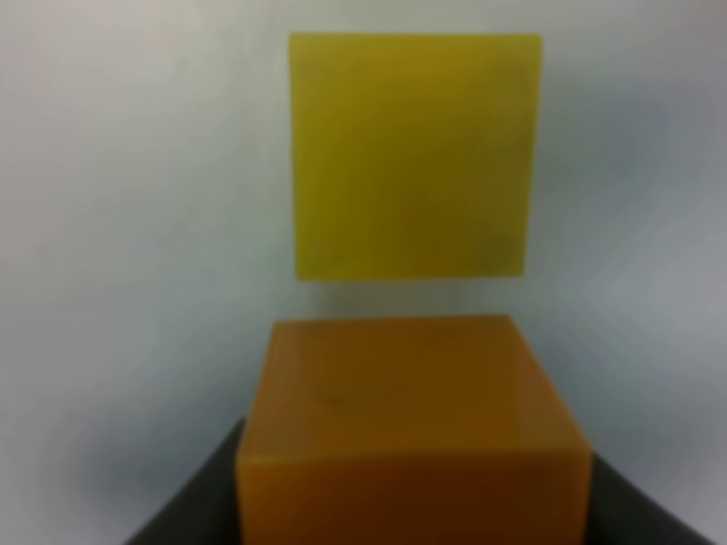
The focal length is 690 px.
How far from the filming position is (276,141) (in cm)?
15.0

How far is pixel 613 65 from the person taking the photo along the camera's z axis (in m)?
0.158

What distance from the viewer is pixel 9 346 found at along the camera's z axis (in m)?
0.159

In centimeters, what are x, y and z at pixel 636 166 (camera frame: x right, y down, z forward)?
(6.4, -2.5, 16.5)

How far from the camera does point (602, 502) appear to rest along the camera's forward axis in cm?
11.5

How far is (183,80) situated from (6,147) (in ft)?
0.130

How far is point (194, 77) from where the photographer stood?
0.145 m

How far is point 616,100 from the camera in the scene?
0.525ft

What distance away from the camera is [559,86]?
0.158 m

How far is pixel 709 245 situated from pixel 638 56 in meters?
0.050

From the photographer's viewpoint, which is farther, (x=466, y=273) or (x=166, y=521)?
(x=466, y=273)

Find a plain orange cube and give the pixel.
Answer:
(403, 410)

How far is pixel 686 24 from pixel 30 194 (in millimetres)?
149

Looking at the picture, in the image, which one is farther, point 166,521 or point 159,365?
point 159,365

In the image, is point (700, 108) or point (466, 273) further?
point (700, 108)

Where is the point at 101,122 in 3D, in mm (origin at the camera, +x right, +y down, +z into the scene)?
(-55, -32, 145)

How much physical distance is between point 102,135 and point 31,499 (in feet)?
0.301

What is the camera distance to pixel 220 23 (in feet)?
0.470
